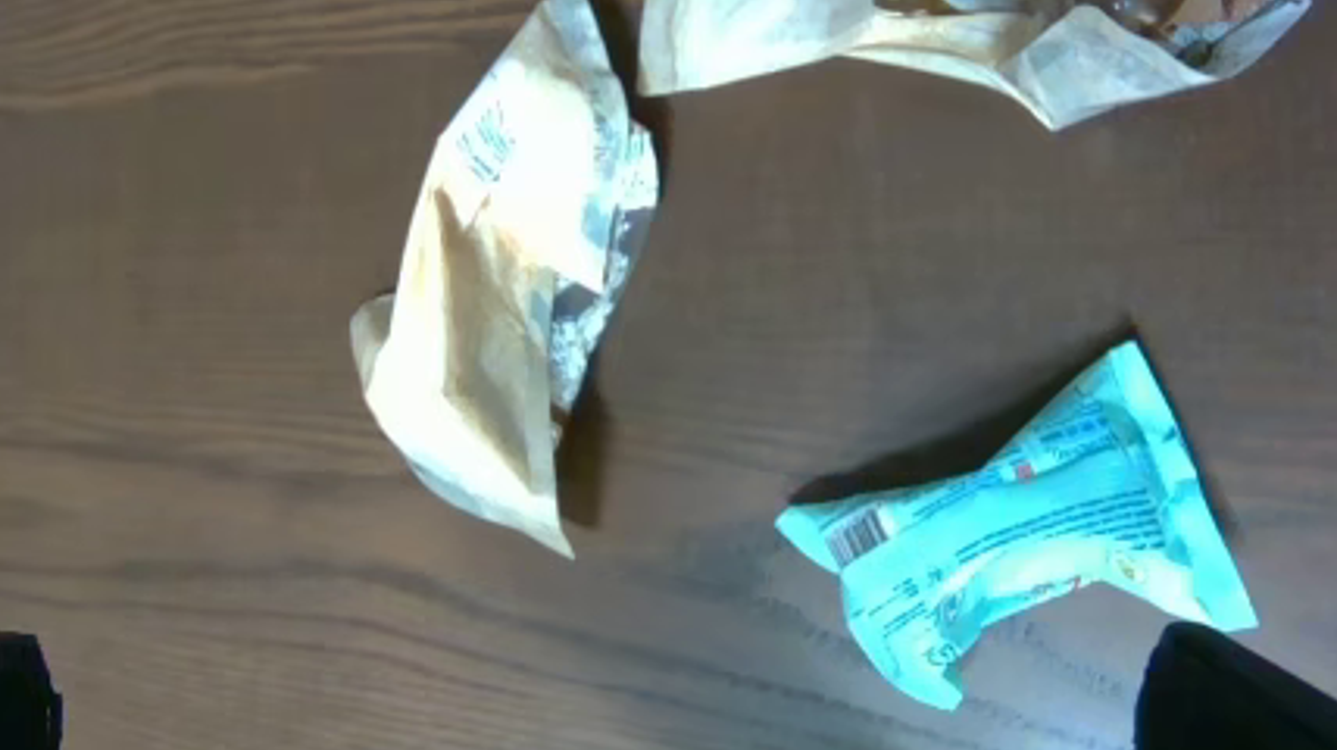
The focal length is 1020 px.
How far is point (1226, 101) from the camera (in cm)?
31.8
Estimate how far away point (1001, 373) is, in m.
0.345
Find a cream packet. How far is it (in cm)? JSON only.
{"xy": [473, 345], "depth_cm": 37.9}
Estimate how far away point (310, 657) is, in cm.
47.5
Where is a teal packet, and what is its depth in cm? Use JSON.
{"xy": [1082, 510], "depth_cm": 29.9}
